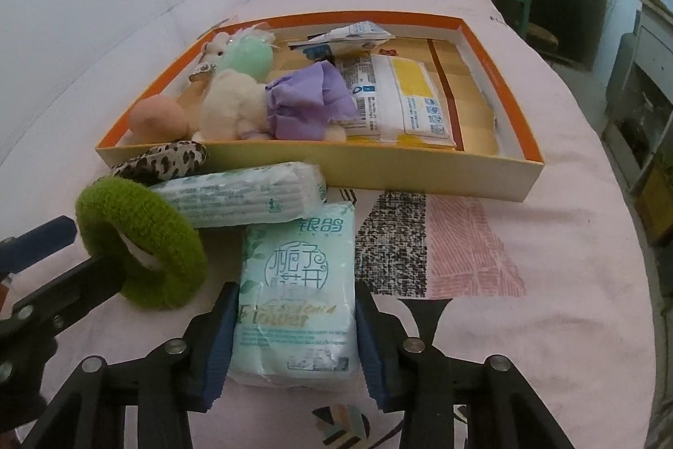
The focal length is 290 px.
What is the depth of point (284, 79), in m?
0.159
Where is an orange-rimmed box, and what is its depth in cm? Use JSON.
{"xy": [502, 165], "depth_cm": 11.5}
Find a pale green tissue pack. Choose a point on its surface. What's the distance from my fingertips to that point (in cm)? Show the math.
Where the fingertips would meet: at (300, 294), depth ≈ 12.9 cm
Pale green tissue pack: at (296, 320), depth ≈ 9.9 cm
Ahead = object depth − fingertip depth = 9.9 − 12.9 = -3.0 cm
Right of the fingertips ≈ -0.2 cm
Down from the fingertips ≈ 0.1 cm
Straight-line distance = √(ahead² + right² + down²) = √((-3.0)² + (-0.2)² + 0.1²) = 3.0 cm
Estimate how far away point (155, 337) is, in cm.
13.0
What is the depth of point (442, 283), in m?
0.123
